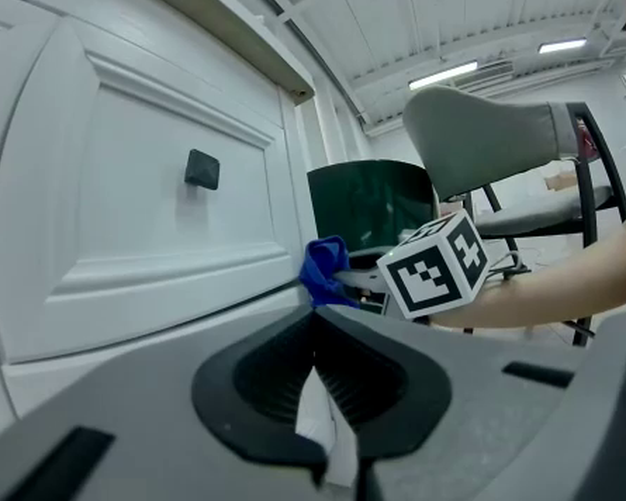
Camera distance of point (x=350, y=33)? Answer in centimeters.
~166.0cm
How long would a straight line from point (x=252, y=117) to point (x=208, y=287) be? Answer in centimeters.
~20.4cm
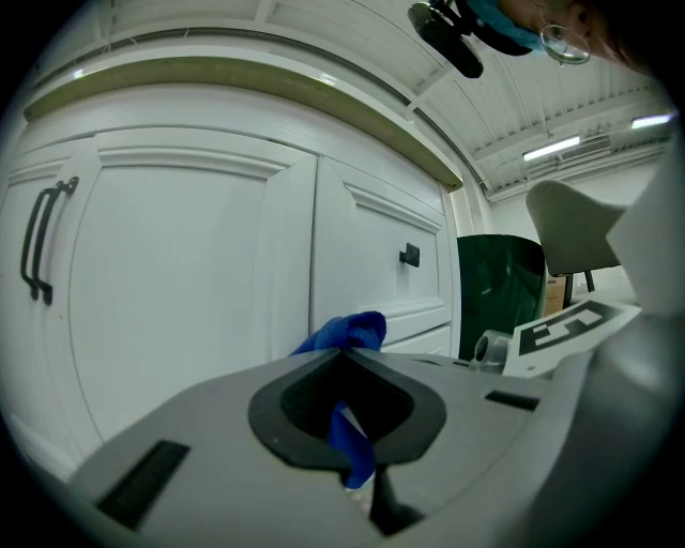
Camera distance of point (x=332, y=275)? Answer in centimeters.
~15.8cm
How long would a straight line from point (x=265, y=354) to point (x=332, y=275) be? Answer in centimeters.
~9.4cm
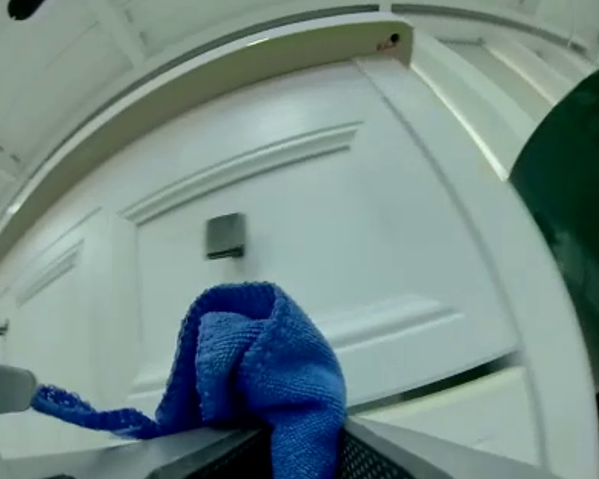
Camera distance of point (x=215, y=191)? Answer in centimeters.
~18.4cm
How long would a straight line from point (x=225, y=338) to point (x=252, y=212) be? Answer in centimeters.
~10.7cm
